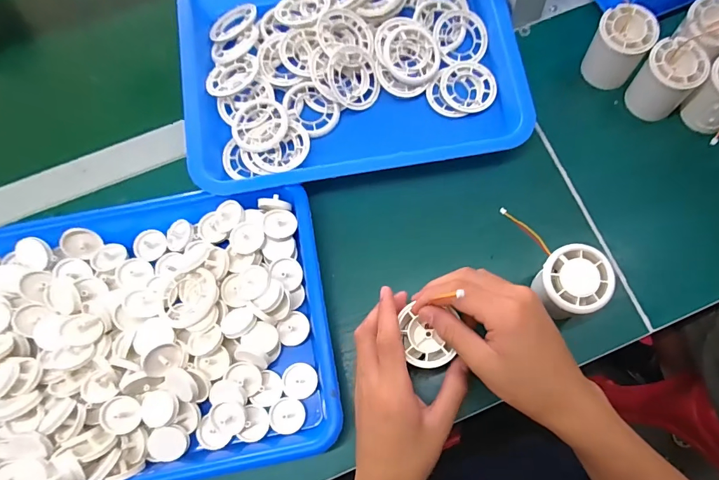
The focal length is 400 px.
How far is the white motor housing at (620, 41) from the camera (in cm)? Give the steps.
Opposite edges: (645, 7), (588, 83)
Actual size ~ 9.5 cm
Size in pixels = sqrt((645 - 588)**2 + (83 - 7)**2) = 95 px
Distance = focal length * actual size / size in pixels = 400 * 9.5 / 95 = 40.0 cm
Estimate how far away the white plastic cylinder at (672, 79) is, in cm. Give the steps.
Opposite edges: (629, 112), (700, 45)
Actual size ~ 9.6 cm
Size in pixels = sqrt((700 - 629)**2 + (112 - 45)**2) = 98 px
Distance = focal length * actual size / size in pixels = 400 * 9.6 / 98 = 39.2 cm
